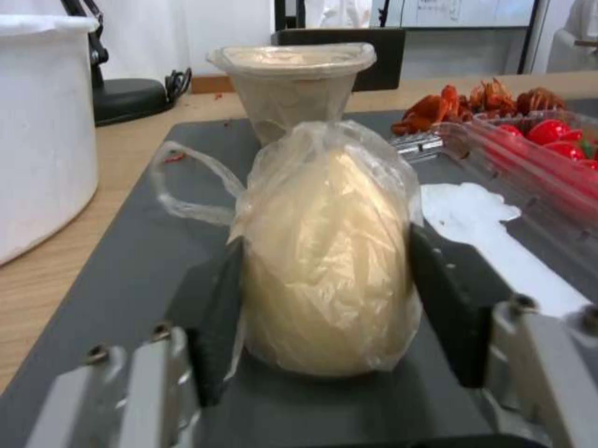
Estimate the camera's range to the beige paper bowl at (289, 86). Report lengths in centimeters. about 21.2cm
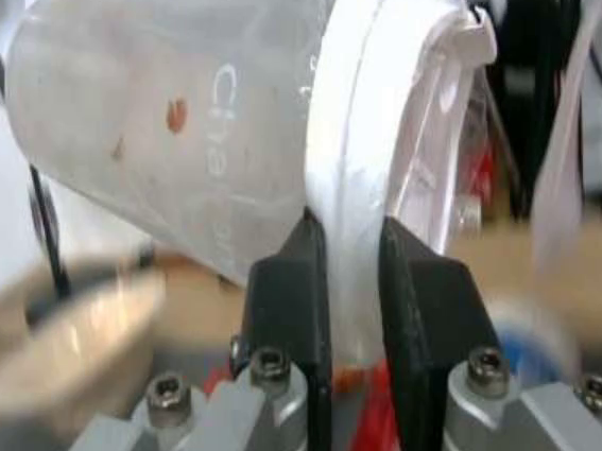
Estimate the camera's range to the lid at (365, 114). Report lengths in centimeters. about 12.5cm
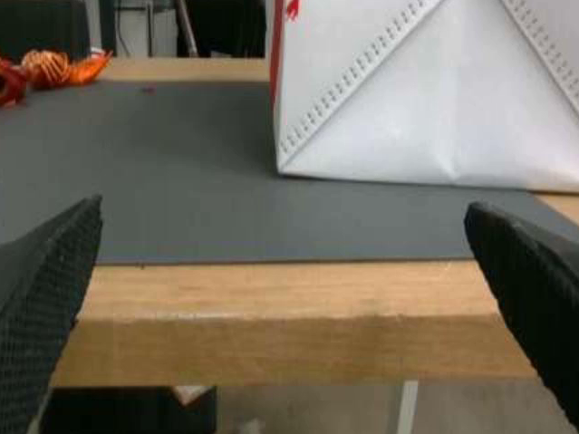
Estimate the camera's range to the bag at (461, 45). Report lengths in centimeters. about 23.9cm
